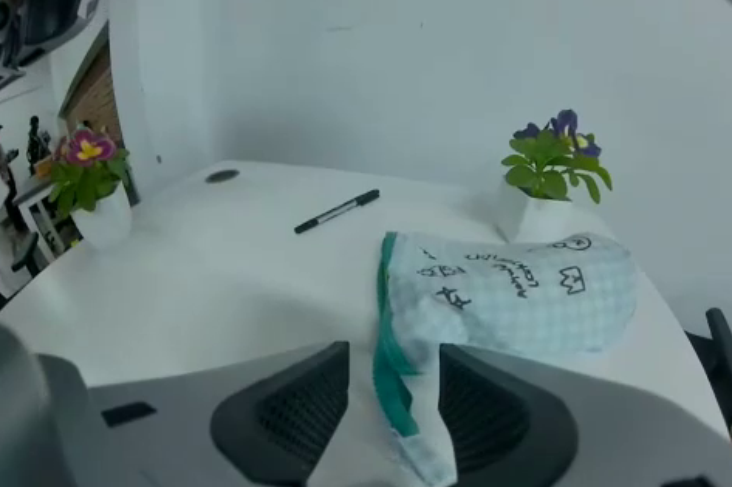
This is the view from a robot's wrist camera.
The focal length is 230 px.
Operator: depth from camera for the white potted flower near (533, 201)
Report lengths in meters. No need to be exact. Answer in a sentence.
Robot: The distance from the camera to the white potted flower near (533, 201) is 0.22 m.
